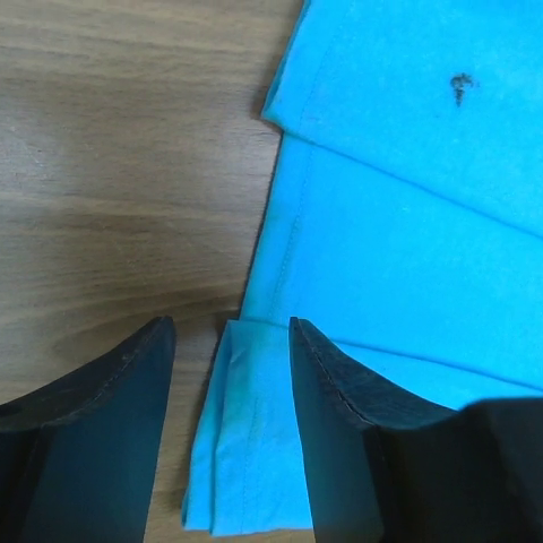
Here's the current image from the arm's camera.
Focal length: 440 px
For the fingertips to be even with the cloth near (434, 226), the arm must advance 2 in.
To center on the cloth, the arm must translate right.
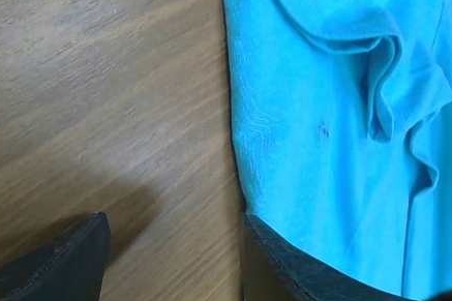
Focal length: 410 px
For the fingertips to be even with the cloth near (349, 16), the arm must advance 4 in.
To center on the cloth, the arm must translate right.
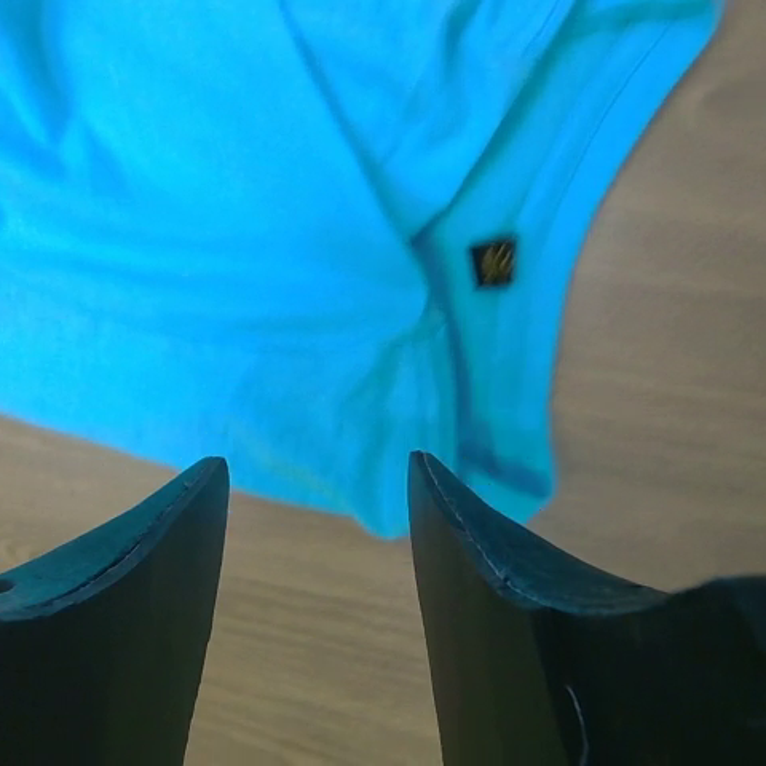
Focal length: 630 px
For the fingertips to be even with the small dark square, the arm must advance 4 in.
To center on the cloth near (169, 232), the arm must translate left.
